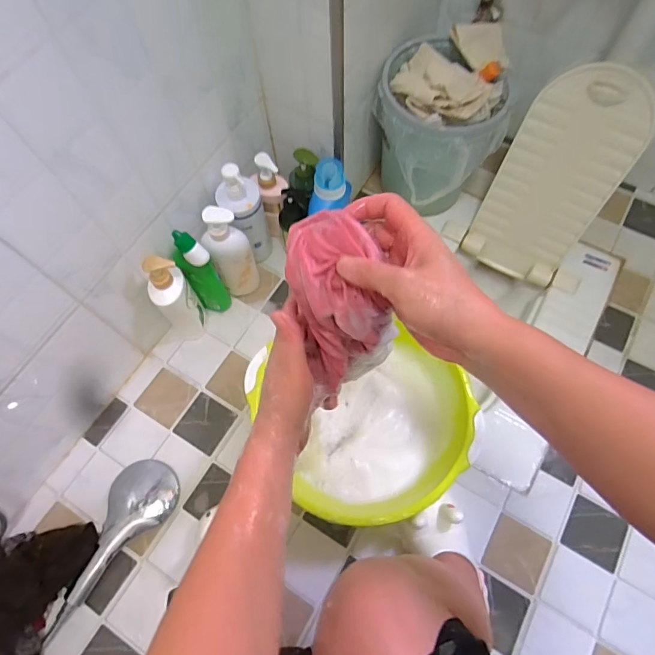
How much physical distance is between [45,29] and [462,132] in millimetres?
628

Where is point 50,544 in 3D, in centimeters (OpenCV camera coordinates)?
(-47.5, 37.3, 75.2)

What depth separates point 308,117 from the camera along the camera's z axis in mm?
829

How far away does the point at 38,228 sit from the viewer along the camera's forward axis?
57.5 centimetres

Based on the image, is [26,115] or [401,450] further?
[401,450]

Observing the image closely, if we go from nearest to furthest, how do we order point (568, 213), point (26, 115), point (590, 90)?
point (26, 115)
point (590, 90)
point (568, 213)

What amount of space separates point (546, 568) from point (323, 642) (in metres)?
0.59

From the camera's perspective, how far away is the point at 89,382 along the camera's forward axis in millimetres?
826

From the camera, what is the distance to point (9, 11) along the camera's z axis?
1.402 ft

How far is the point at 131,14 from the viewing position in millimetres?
530

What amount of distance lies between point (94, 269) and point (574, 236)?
0.94 metres

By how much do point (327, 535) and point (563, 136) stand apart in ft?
2.87

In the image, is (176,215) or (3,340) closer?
(3,340)

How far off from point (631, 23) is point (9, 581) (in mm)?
1414

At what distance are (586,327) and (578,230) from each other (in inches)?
8.13

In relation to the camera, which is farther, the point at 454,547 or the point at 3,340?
the point at 454,547

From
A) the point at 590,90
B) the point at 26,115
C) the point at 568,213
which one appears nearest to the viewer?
the point at 26,115

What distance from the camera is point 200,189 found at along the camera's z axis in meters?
0.81

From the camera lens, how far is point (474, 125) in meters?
0.80

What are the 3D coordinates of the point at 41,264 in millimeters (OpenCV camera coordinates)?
(-395, -87, 604)

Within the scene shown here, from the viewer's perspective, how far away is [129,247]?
2.379 feet

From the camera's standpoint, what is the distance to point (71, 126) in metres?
0.54

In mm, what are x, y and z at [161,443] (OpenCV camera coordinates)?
(-323, 226, 853)
